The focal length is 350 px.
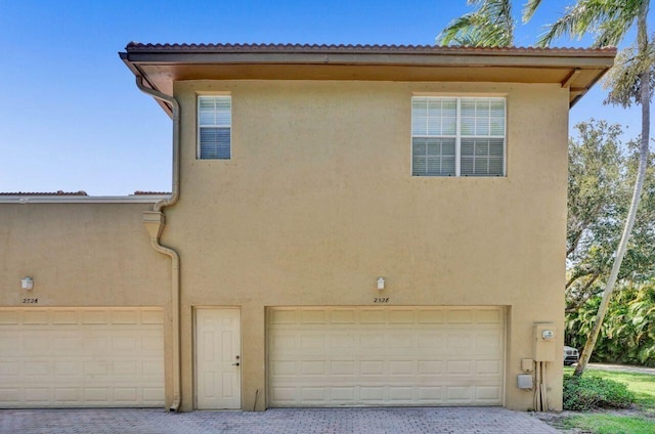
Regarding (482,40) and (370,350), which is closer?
(370,350)

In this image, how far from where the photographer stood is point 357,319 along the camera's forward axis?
7.58 metres

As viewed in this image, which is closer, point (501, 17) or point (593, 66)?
point (593, 66)

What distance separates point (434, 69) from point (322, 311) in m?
5.61

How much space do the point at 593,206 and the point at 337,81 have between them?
29.9ft

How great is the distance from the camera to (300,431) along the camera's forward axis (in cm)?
633

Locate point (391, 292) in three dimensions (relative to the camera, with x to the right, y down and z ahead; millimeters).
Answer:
(1351, 1588, 7336)

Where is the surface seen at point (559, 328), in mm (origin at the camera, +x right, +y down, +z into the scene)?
(4897, 2346, 7340)

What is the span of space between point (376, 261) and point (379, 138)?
2620 mm

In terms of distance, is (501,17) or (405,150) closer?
(405,150)

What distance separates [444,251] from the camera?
7.35 metres

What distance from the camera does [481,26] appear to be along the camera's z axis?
41.9 ft

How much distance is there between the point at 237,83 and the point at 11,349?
24.8ft

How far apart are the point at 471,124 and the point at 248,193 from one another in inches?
201

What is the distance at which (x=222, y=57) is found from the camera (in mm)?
6848

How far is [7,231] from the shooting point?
7328mm

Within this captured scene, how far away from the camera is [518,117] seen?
7484 mm

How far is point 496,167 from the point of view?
7582 mm

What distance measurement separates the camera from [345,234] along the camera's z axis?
7.36 metres

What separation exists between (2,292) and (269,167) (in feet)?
20.4

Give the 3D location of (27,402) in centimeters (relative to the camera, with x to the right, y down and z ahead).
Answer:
(-648, 401, 749)
